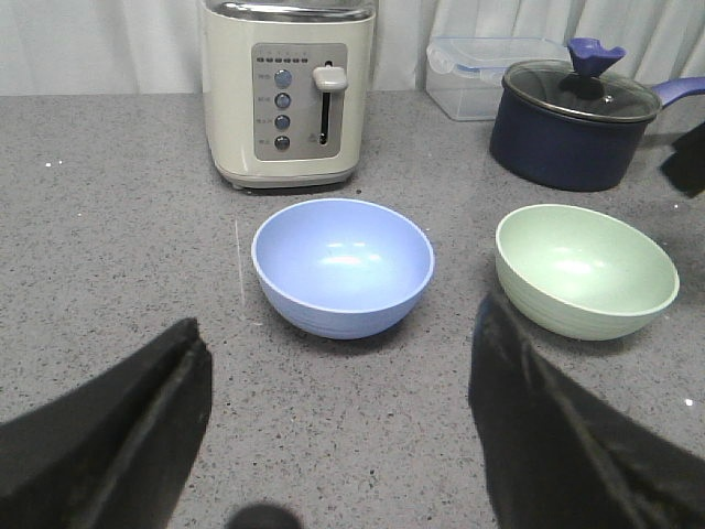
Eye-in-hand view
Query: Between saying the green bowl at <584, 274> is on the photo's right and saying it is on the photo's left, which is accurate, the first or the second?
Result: The first
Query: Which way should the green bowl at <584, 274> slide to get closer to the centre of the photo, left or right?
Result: Left
